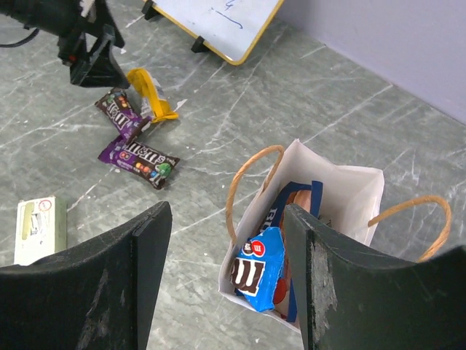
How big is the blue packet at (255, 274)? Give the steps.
Real span ≈ 5.6 cm
Opposite edges: (249, 302), (266, 229)
Apparent span = √((266 - 249)² + (302 - 229)²) = 75 px
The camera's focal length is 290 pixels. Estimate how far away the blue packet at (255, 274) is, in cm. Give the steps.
Distance from the camera = focal length · real span / apparent span = 290 · 5.6 / 75 = 21.7 cm
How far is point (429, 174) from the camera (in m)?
0.467
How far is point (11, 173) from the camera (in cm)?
47.2
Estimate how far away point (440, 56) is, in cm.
45.4
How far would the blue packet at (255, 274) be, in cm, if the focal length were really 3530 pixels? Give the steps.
Distance from the camera = focal length · real span / apparent span = 3530 · 5.6 / 75 = 263.6 cm
